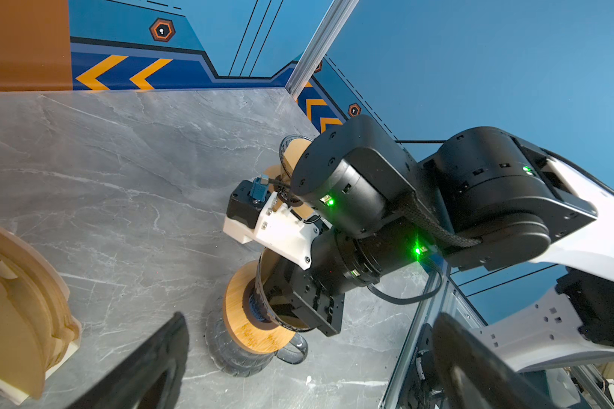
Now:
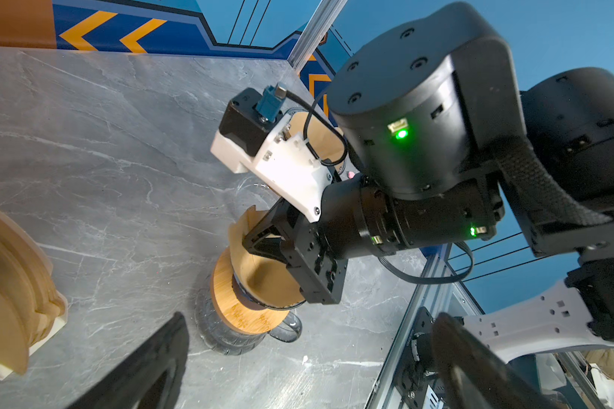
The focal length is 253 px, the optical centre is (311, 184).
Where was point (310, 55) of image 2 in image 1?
[306, 82]
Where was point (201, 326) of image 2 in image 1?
[212, 347]
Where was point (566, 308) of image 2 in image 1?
[558, 314]
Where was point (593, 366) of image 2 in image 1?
[610, 381]
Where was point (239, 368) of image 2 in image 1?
[243, 390]
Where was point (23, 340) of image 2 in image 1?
[41, 364]
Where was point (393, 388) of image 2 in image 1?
[399, 408]
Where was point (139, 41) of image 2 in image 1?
[147, 79]
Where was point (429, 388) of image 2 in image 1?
[437, 408]
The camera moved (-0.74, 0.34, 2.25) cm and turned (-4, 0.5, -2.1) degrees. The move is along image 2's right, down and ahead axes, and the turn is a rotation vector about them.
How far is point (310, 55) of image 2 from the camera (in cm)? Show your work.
Same point in image 1: (306, 82)
Lens distortion: small, but non-square pixels can throw off triangulation
Depth ≈ 82.3 cm
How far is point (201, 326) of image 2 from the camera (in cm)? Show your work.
Same point in image 1: (212, 347)
Lens distortion: small, but non-square pixels can throw off triangulation
Depth ≈ 32.9 cm
